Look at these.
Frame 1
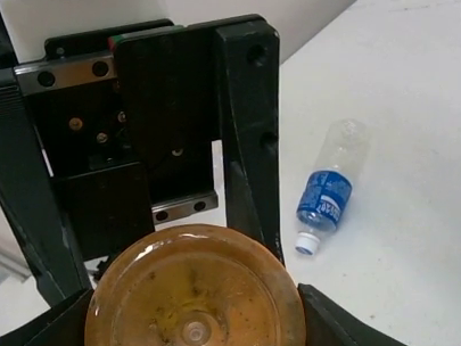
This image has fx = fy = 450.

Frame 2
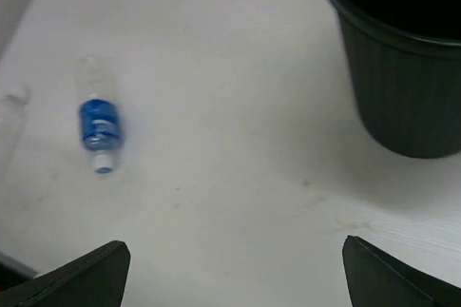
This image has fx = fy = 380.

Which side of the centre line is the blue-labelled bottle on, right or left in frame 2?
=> left
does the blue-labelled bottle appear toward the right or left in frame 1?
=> right
